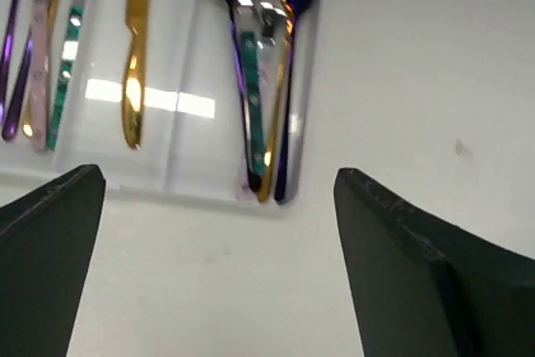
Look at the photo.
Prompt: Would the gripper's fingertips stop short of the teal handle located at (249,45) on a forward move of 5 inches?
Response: yes

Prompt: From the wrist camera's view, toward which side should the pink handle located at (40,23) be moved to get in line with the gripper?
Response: right

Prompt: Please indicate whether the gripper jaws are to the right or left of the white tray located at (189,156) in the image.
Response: right

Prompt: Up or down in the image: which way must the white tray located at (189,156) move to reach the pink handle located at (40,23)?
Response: up

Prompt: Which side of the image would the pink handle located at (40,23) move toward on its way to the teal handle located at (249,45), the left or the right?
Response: right

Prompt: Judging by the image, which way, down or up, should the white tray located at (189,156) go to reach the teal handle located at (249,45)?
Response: up

